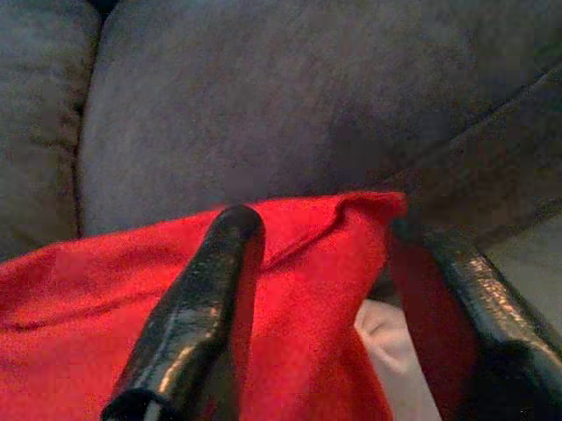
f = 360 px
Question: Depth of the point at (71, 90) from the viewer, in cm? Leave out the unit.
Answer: 35.3

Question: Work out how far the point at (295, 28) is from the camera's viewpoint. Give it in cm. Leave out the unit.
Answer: 24.1

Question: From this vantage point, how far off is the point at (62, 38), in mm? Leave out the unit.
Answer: 411

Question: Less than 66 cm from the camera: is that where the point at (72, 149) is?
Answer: Yes

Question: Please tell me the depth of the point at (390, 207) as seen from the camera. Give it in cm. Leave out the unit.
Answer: 15.2

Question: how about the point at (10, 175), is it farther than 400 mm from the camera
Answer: No

